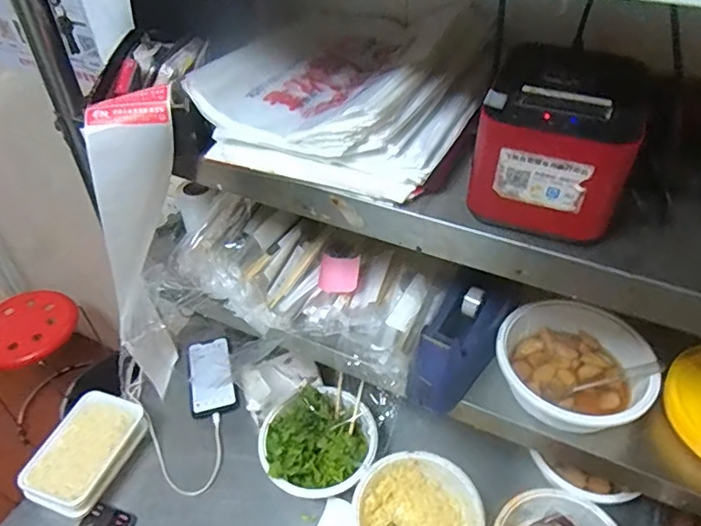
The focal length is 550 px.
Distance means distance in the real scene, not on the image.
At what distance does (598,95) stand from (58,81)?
593 millimetres

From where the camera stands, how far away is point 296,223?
80.2 centimetres

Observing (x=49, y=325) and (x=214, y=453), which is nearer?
(x=214, y=453)

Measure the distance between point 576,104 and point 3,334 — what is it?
5.949ft

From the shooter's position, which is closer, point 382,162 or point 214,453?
point 382,162

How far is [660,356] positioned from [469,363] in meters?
0.24

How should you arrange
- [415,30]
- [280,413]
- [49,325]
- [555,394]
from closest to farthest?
[555,394] → [415,30] → [280,413] → [49,325]

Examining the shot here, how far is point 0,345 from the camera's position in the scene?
1690 mm

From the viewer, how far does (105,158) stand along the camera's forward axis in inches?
21.92

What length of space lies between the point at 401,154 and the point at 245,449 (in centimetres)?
58.3

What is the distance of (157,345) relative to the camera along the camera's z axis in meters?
0.70

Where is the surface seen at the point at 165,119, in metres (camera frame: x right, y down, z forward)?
(-0.185, -0.143, 0.551)

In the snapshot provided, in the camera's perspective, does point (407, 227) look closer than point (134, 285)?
Yes

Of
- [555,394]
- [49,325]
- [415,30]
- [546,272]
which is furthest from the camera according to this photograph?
[49,325]

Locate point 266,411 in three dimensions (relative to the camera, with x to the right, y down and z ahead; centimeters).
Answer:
(-13.2, 23.5, 87.4)

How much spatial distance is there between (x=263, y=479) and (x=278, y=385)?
0.14 metres

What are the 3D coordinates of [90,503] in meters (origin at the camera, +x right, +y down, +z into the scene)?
(-0.374, 0.345, 0.794)

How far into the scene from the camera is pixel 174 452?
0.89m

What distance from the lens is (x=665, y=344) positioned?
66.3cm

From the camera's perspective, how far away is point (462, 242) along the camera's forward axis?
505 millimetres

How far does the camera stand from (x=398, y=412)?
2.895 ft

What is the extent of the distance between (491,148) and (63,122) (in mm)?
528

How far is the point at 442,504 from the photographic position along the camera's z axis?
770mm
